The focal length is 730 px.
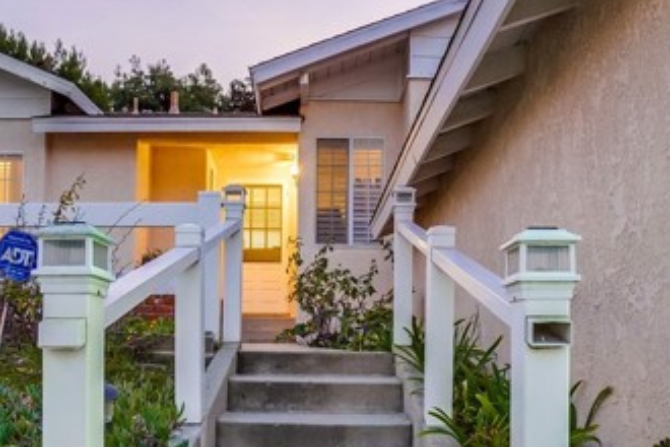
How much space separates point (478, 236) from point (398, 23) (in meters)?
4.47

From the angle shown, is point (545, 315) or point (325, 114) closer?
point (545, 315)

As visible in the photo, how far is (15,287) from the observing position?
15.2ft

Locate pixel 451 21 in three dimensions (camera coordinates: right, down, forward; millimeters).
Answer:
(1454, -2524, 9350)

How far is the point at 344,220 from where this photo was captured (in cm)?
963

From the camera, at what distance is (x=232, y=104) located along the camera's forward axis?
82.8ft

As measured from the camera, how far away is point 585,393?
3.45 metres

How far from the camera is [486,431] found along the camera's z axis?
10.8ft

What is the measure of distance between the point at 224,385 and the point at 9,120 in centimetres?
764

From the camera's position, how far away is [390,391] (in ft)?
14.2

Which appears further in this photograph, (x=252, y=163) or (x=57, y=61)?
(x=57, y=61)

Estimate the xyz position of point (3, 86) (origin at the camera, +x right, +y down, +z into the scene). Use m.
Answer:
(-4.72, -1.94, 10.27)

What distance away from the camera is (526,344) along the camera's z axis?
1981 mm

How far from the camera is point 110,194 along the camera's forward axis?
33.1ft

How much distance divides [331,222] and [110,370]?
569 cm

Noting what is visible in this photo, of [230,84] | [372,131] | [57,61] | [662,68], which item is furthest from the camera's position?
[230,84]

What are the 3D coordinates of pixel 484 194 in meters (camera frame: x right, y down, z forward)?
(1.11, -0.21, 5.53)

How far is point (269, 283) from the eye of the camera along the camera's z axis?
1208 cm

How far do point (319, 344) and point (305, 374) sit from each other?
1.84 metres

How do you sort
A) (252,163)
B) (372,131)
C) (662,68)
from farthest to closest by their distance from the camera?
(252,163), (372,131), (662,68)

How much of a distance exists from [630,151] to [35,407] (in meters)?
2.93

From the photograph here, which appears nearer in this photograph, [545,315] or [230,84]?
[545,315]

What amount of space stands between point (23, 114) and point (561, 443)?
9.89 meters
